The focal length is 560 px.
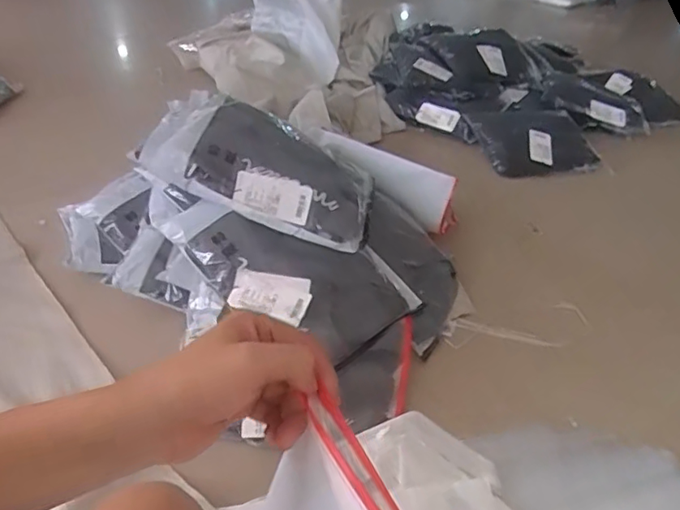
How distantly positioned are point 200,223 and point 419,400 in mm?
448

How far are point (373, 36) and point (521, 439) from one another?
1.741 meters

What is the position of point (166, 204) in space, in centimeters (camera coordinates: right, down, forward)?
(-30.0, -8.8, 97.9)

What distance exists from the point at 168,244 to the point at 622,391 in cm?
81.2

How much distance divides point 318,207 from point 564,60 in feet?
5.630

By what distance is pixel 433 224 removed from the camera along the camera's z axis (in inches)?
46.03

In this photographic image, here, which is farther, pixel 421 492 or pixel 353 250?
pixel 353 250

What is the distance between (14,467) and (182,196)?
2.196 ft

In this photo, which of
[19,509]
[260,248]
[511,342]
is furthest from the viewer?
[511,342]

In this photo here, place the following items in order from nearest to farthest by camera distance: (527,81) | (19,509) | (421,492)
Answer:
(19,509) < (421,492) < (527,81)

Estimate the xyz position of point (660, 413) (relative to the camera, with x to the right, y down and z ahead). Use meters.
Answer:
(0.514, 0.255, 0.907)

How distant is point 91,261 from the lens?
1032 millimetres

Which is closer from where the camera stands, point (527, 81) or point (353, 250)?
point (353, 250)

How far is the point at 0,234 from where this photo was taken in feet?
3.658

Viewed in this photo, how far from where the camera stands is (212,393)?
34.3 cm

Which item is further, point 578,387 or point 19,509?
point 578,387

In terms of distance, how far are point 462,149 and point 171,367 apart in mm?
1457

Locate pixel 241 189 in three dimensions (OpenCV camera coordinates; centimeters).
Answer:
(-15.7, -10.4, 90.1)

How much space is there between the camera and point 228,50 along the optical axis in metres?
2.003

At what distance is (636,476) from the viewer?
0.783 m

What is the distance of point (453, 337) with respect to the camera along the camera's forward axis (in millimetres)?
1004

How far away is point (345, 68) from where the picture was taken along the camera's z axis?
6.479 ft

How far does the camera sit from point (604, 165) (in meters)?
1.630
